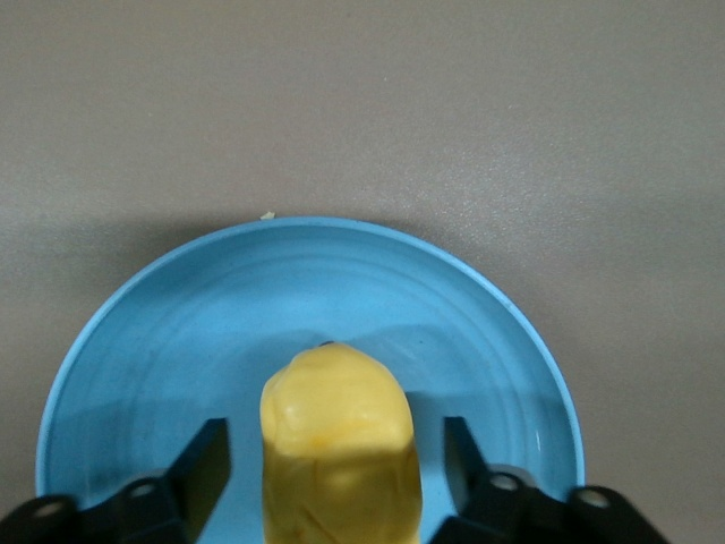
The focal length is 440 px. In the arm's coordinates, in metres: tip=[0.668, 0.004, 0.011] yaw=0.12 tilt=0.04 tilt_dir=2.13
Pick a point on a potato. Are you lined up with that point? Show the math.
Potato: pixel (339, 442)
Spot straight below the gripper: (336, 433)
Offset right in the picture ≈ 0.004 m
Offset up in the picture ≈ 0.017 m, after correcting for the viewing angle (in raw pixels, the point is below the landing spot)
Picture right, in the arm's axes = (cos(yaw), sin(yaw)) = (cos(0.12), sin(0.12)) = (0.993, 0.120)
Picture up, in the arm's axes = (-sin(yaw), cos(yaw)) = (-0.120, 0.993)
Move = offset right · picture right + offset up · picture up = 0.004 · (0.993, 0.120) + 0.017 · (-0.120, 0.993) = (0.002, 0.017) m
Goal = tip + move = (0.668, 0.004) + (0.002, 0.017) = (0.670, 0.021) m
Length of the move = √(0.002² + 0.017²) = 0.017 m
Lined up (within 0.02 m)? 0.017 < 0.02, so yes
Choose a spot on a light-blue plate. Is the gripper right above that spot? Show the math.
Light-blue plate: pixel (171, 330)
Spot straight below the gripper: (336, 433)
Offset right in the picture ≈ -0.061 m
Offset up in the picture ≈ 0.040 m
Picture right, in the arm's axes = (cos(yaw), sin(yaw)) = (cos(0.12), sin(0.12)) = (0.993, 0.120)
Picture up, in the arm's axes = (-sin(yaw), cos(yaw)) = (-0.120, 0.993)
Move = offset right · picture right + offset up · picture up = -0.061 · (0.993, 0.120) + 0.040 · (-0.120, 0.993) = (-0.065, 0.032) m
Goal = tip + move = (0.668, 0.004) + (-0.065, 0.032) = (0.603, 0.036) m
Length of the move = √((-0.065)² + 0.032²) = 0.072 m
Lined up (within 0.02 m)? 0.072 ≥ 0.02, so no
